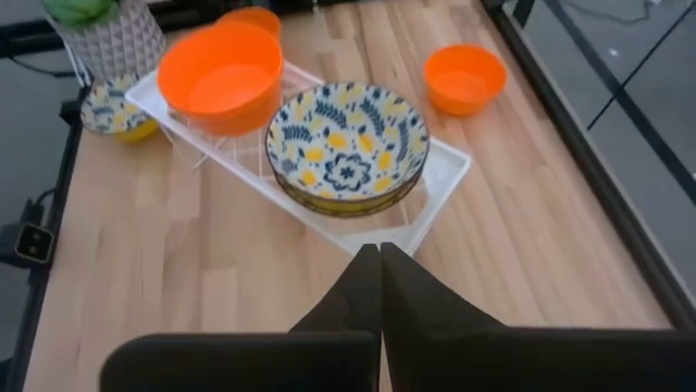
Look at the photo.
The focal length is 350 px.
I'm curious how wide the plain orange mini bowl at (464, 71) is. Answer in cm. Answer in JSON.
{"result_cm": 11.5}
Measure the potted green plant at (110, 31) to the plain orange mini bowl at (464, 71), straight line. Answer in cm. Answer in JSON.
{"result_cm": 53.6}
